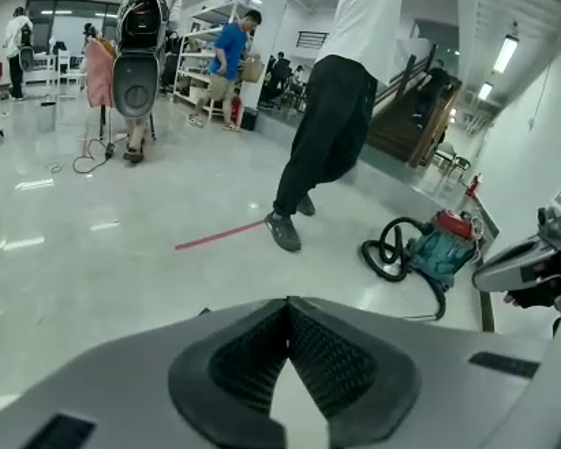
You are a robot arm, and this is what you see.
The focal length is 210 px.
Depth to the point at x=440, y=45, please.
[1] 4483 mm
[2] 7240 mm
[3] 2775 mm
[1] 4483 mm
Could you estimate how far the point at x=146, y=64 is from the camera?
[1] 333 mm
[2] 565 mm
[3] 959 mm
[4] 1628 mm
[3] 959 mm
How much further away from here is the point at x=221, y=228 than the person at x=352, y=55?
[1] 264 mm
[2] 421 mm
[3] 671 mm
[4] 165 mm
[2] 421 mm
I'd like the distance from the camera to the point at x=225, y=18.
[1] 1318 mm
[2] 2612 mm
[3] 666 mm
[2] 2612 mm
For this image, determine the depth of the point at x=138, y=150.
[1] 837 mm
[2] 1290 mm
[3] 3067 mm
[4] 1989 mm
[2] 1290 mm
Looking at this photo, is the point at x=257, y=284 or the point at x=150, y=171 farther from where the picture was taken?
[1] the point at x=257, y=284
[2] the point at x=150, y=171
[2] the point at x=150, y=171
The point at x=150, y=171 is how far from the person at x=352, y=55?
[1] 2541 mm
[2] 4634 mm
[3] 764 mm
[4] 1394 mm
[4] 1394 mm
